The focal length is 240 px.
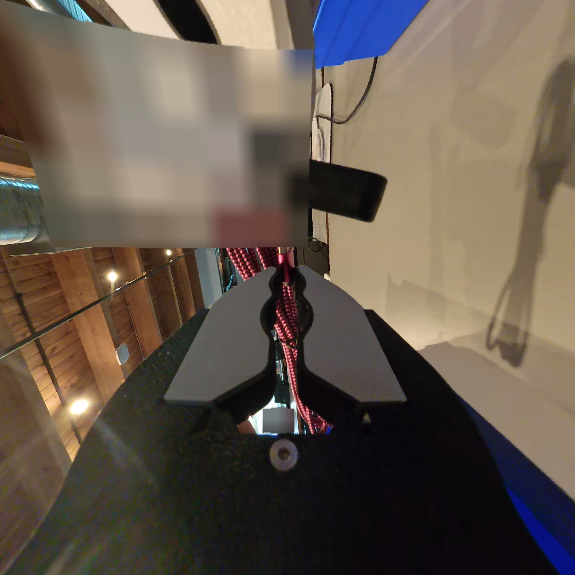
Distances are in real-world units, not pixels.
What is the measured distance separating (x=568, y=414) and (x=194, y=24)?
269mm

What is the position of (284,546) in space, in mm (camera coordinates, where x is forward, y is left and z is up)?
(38, 0, -41)

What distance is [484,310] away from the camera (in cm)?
19.7

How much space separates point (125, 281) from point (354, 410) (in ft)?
16.633

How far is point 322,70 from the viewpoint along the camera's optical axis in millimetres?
516

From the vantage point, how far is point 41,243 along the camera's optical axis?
191.9 cm

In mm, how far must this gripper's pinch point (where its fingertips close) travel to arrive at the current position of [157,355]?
85

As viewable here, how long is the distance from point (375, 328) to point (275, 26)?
0.093 metres

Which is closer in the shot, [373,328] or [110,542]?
[110,542]

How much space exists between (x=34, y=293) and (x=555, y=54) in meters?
3.871

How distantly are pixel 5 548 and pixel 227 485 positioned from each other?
3.947m

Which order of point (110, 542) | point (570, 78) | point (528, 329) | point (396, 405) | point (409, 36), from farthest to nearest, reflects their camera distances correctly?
point (409, 36)
point (528, 329)
point (570, 78)
point (396, 405)
point (110, 542)

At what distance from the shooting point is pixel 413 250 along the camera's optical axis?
279 millimetres

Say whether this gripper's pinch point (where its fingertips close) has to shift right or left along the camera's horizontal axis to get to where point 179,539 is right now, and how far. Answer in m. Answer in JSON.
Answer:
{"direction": "left", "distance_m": 0.017}

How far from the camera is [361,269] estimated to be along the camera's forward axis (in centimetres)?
42.9

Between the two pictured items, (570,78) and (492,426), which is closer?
(570,78)

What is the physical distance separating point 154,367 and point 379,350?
6.9 centimetres

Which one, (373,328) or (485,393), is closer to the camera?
(373,328)

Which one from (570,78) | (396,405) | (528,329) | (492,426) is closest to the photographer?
(396,405)

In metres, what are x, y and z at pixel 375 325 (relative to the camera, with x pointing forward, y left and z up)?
(0.087, -0.032, -0.014)

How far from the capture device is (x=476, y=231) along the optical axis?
7.72 inches

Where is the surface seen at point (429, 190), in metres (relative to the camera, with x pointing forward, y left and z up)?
(0.242, -0.143, 0.097)

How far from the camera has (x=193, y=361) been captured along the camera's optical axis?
0.073 metres

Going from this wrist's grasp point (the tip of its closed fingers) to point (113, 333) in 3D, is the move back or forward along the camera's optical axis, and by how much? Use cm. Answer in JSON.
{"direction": "forward", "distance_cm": 319.3}

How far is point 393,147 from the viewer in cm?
29.6

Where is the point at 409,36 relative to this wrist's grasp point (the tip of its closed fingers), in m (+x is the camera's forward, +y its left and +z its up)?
(0.102, -0.125, 0.245)

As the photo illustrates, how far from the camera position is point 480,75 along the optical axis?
17.7cm
